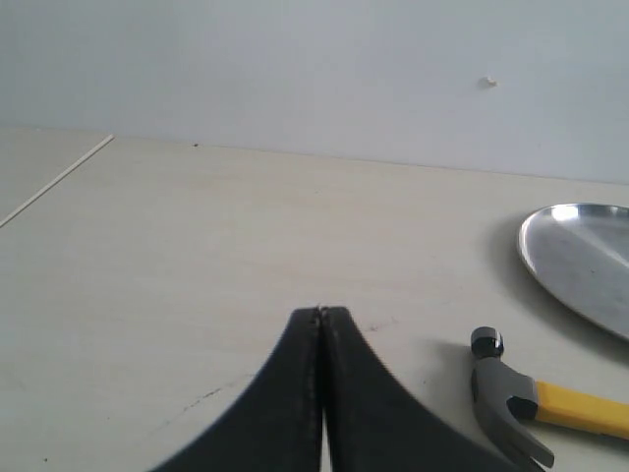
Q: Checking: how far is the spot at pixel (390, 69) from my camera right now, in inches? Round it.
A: around 24 in
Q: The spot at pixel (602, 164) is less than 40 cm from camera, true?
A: nope
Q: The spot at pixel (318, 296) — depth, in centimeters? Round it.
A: around 43 cm
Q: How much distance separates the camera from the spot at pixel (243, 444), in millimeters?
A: around 64 mm
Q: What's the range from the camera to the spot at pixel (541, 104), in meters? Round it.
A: around 0.62 m
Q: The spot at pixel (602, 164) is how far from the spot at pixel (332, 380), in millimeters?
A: around 700 mm
